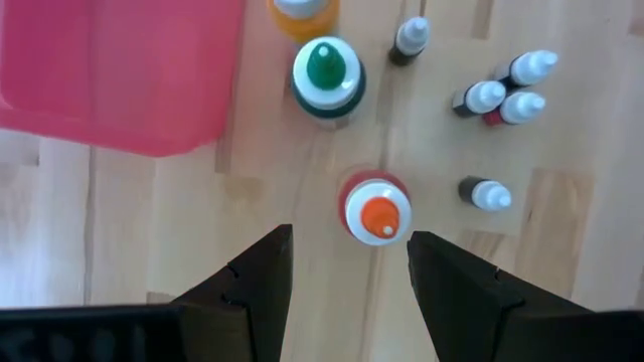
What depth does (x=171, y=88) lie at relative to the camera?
0.748 ft

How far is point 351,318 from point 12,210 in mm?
268

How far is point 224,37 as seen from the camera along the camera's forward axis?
222 mm

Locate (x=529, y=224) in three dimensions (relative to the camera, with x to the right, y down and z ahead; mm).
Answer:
(142, 28, 224)

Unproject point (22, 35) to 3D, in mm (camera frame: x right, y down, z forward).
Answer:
(-214, -105, 229)

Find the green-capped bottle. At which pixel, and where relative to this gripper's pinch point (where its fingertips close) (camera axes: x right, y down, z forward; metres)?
(327, 74), offset (-0.009, -0.060, 0.014)

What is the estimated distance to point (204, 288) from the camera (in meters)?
0.06

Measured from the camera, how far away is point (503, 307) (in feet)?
0.20

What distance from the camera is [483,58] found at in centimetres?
21.4

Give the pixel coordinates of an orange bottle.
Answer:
[302, 12]

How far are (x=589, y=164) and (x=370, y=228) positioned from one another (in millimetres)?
188

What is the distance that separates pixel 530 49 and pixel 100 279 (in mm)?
349

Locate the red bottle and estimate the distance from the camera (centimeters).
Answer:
[374, 208], 12.8 centimeters

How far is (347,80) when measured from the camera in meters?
0.13

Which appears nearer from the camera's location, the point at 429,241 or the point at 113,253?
the point at 429,241

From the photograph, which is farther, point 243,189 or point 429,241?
point 243,189

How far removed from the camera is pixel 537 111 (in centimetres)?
17.2

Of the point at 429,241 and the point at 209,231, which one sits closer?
the point at 429,241

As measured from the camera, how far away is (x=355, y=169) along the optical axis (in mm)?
227

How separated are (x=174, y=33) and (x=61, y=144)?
4.61 inches
